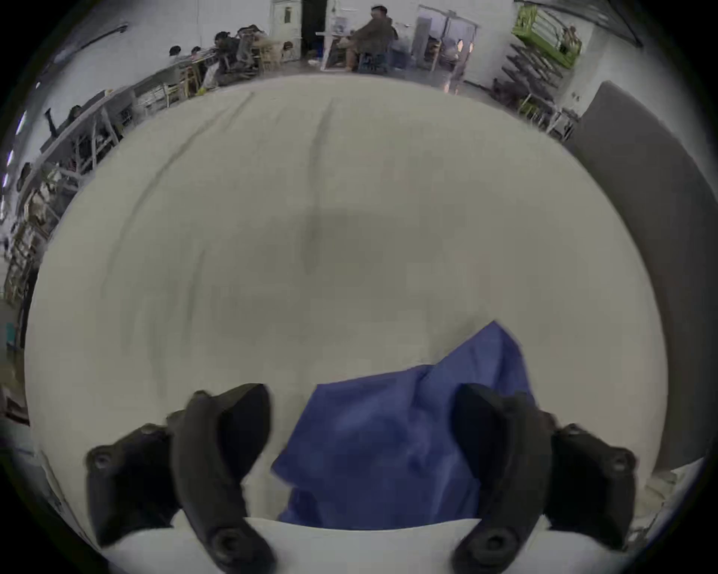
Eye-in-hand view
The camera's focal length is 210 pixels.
Operator: What's the depth to point (336,194)? A rough figure will do.
Robot: about 0.18 meters
Operator: Could you estimate how far point (371,141) is from the camera? A rough figure will do.
Robot: about 0.24 meters
Operator: Report the depth value at point (262,243). A rough figure will do.
Robot: about 0.16 meters
Operator: how far away is point (262,243) from point (372,210)
A rough figure will do.
Robot: about 0.10 meters
Operator: Depth of point (427,244) from the viewer? A rough figure will do.
Robot: about 0.17 meters
Operator: Under 0.07 meters from the camera, point (174,248)?
Robot: no
